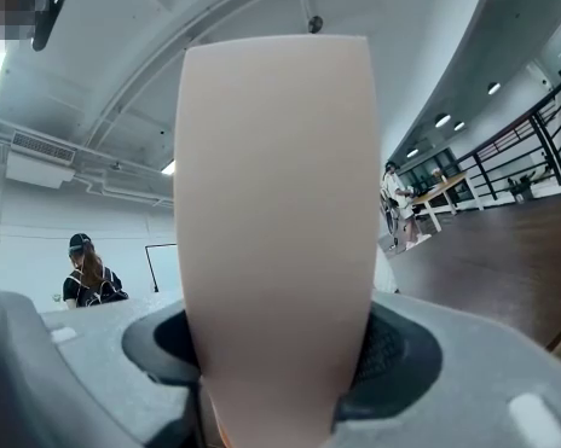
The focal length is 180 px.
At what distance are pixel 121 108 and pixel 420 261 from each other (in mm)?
3492

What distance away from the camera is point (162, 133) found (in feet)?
9.26

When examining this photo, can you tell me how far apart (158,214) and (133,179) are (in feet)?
3.22

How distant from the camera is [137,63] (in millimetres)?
1305

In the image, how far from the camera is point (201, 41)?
1547 millimetres

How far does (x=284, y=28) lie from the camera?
68.63 inches

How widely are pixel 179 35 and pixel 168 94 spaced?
1.14 meters

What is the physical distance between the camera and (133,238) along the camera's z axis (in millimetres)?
3039

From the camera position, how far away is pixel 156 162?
11.420 feet

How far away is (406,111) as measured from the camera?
3.08 meters

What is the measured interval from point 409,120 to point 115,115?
557.3 cm

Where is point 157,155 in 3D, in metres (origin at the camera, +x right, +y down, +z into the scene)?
(-2.645, -1.400, 3.286)

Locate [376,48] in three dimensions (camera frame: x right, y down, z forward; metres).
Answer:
(2.026, -3.496, 2.455)

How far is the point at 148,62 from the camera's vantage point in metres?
1.30

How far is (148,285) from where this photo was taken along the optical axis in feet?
9.81

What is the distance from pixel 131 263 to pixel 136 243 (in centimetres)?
43.3

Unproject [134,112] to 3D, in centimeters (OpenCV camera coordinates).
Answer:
(-234.4, -168.2, 209.8)
